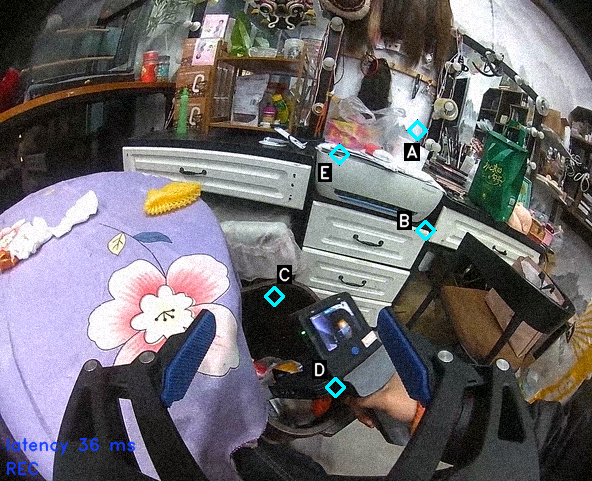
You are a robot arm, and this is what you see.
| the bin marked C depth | 476 millimeters |
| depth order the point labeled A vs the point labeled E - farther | the point labeled A |
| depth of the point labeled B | 695 millimeters |
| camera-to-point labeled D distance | 200 millimeters |
